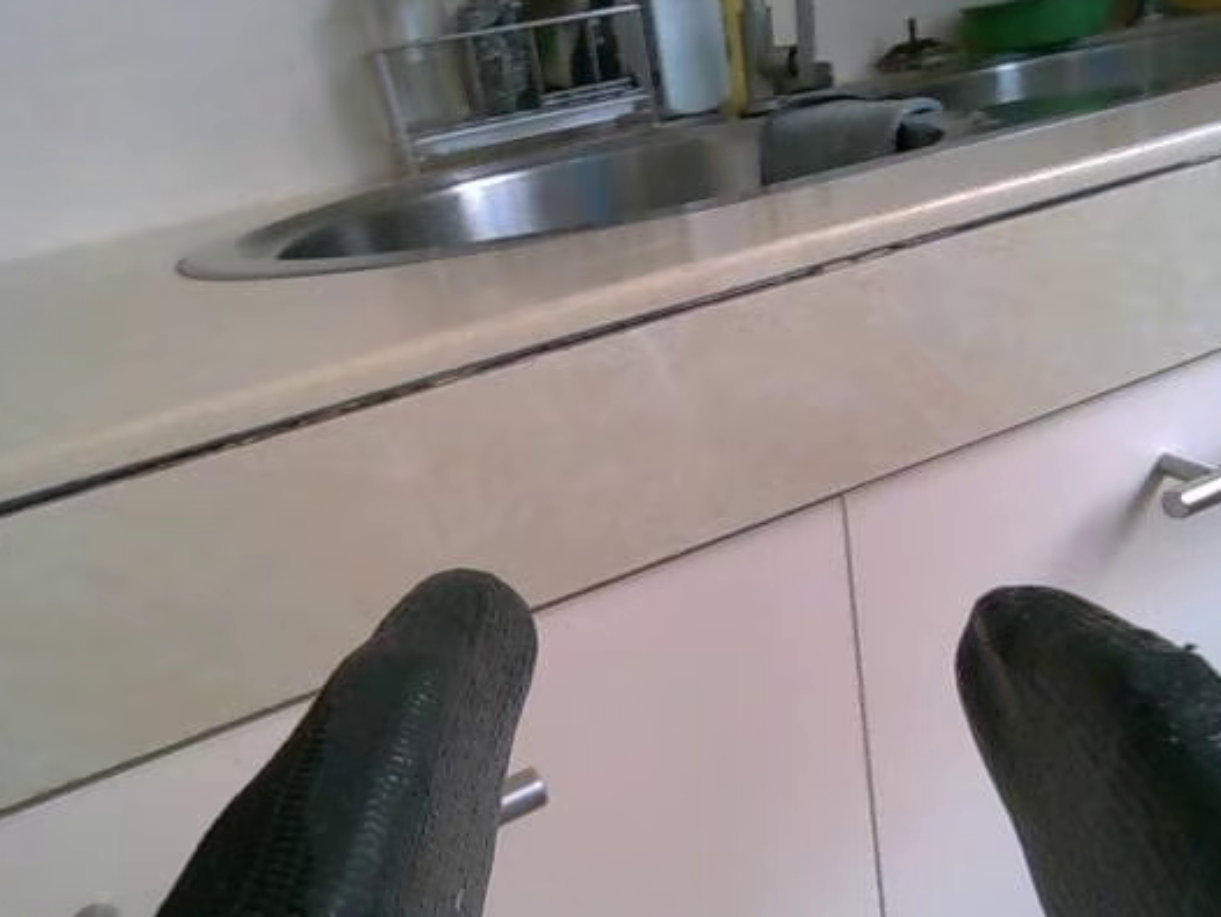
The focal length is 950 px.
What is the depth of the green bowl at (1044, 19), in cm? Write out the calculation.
Real size ~ 13.2 cm
Opposite edges: (964, 37), (1114, 5)
Size in pixels = sqrt((1114 - 964)**2 + (37 - 5)**2) = 153 px
Depth = focal length * real size / size in pixels = 950 * 13.2 / 153 = 82.0 cm
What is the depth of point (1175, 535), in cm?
39.5
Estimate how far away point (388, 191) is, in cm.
65.6
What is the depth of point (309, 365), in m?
0.23
